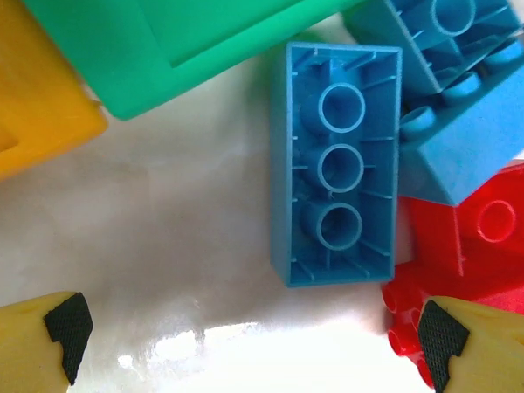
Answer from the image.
Please say whether the red lego at <464, 240> appears left or right of the long lime green brick at <146, 37> in the photo. -> Right.
What horizontal direction, left or right, takes the blue brick at <336, 98> to the red lego at <464, 240> in this picture? -> Right.
Toward the blue brick at <336, 98>, does the red lego at <464, 240> need to move up or down in the image? -> Up.
From the camera's point of view, does the blue brick at <336, 98> need to move closer or farther to get to the long lime green brick at <146, 37>? -> Closer.
